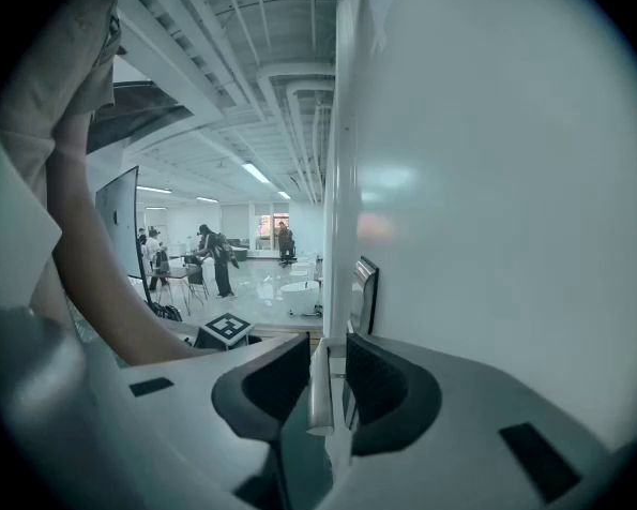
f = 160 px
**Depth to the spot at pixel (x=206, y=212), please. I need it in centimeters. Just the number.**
388.1

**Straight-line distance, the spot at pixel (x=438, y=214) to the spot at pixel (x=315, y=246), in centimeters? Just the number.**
434.6

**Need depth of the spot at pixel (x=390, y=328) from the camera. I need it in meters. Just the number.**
0.126

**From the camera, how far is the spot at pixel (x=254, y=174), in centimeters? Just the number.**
281.9

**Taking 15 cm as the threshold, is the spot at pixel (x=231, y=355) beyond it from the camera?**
No

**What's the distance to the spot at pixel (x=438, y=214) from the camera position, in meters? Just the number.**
0.070

